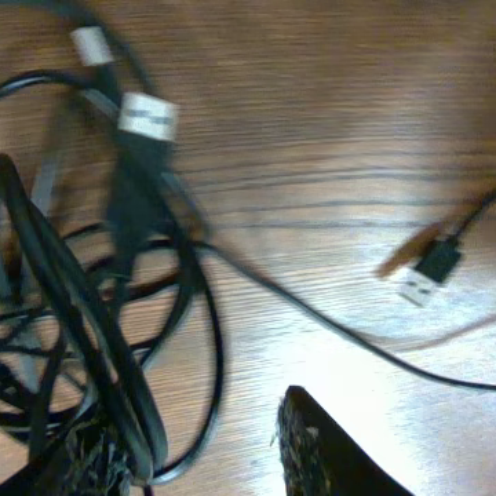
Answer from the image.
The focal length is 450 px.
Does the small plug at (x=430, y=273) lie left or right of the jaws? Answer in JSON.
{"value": "right"}

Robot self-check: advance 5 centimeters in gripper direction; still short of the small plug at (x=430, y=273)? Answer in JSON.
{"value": true}

